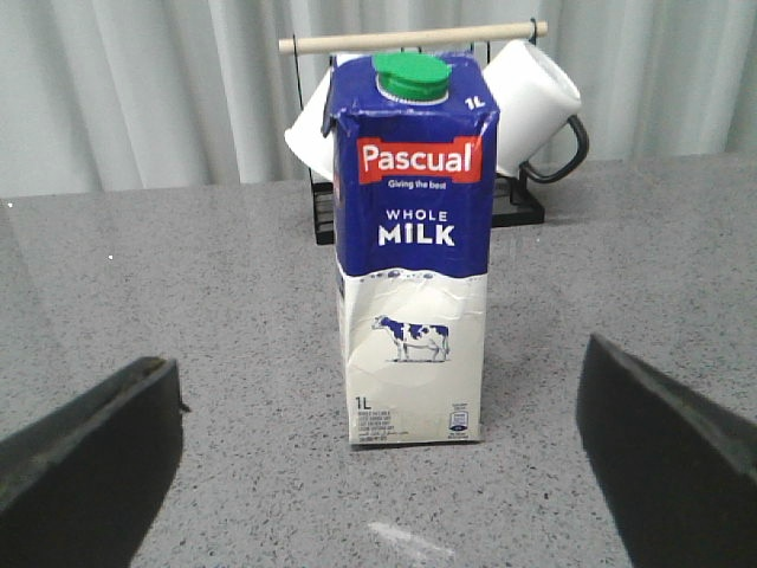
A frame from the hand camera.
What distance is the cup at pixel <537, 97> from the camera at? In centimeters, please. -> 48.3 centimeters
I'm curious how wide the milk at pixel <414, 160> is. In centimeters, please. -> 7.2 centimeters
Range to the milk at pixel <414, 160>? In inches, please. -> 10.0 inches
